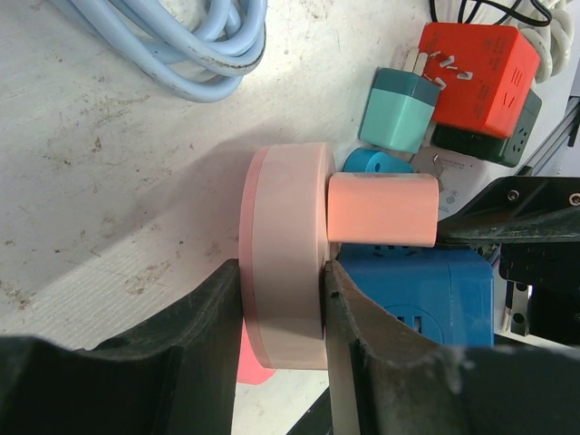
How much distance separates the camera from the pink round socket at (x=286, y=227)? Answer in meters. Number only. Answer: 0.135
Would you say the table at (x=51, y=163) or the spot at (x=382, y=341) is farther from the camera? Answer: table at (x=51, y=163)
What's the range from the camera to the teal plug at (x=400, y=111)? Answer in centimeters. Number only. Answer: 22.8
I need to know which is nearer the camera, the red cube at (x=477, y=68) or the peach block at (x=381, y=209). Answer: peach block
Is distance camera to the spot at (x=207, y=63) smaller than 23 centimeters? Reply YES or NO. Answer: YES
